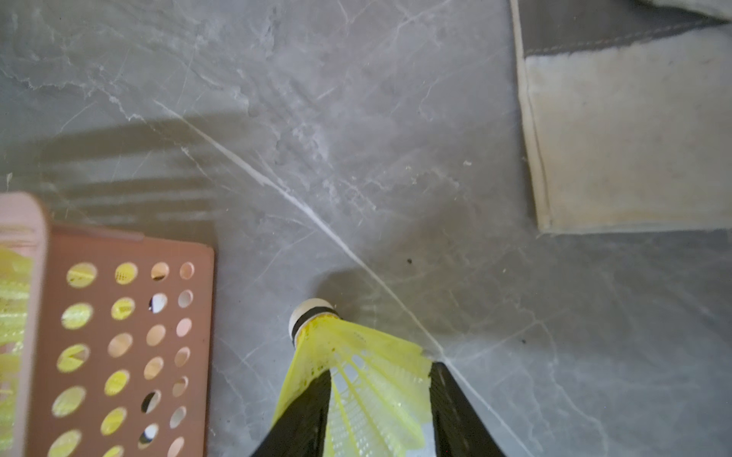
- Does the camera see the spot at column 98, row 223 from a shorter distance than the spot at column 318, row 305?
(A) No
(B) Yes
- (A) No
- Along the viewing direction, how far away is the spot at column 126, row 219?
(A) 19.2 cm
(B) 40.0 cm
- (A) 19.2 cm
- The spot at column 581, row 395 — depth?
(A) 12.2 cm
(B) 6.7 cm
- (A) 12.2 cm
